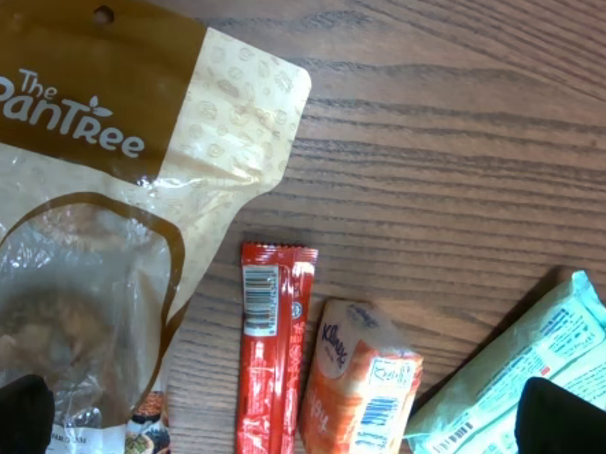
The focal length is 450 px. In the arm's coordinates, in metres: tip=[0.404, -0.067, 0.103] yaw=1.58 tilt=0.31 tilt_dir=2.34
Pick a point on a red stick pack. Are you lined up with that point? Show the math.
Red stick pack: at (276, 265)
Spot straight below the gripper: (220, 261)
Gap right in the image ≈ 0.024 m
Gap up in the image ≈ 0.000 m
Image right, in the arm's axes = (cos(yaw), sin(yaw)) = (cos(1.58), sin(1.58)) = (-0.009, 1.000)
Image up, in the arm's axes = (-sin(yaw), cos(yaw)) = (-1.000, -0.009)
Move = gap right · image right + gap up · image up = 0.024 · (-0.009, 1.000) + 0.000 · (-1.000, -0.009) = (0.000, 0.024) m
New position = tip + move = (0.404, -0.067) + (0.000, 0.024) = (0.404, -0.043) m
Distance to move = √(0.000² + 0.024²) = 0.024 m
Lined up (within 0.02 m)? 0.024 ≥ 0.02, so no
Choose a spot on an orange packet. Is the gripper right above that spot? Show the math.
Orange packet: at (365, 377)
Spot straight below the gripper: (220, 261)
Gap right in the image ≈ 0.050 m
Gap up in the image ≈ -0.034 m
Image right, in the arm's axes = (cos(yaw), sin(yaw)) = (cos(1.58), sin(1.58)) = (-0.009, 1.000)
Image up, in the arm's axes = (-sin(yaw), cos(yaw)) = (-1.000, -0.009)
Move = gap right · image right + gap up · image up = 0.050 · (-0.009, 1.000) + (-0.034) · (-1.000, -0.009) = (0.034, 0.050) m
New position = tip + move = (0.404, -0.067) + (0.034, 0.050) = (0.438, -0.017) m
Distance to move = √(0.034² + 0.050²) = 0.060 m
Lined up (within 0.02 m)? 0.060 ≥ 0.02, so no
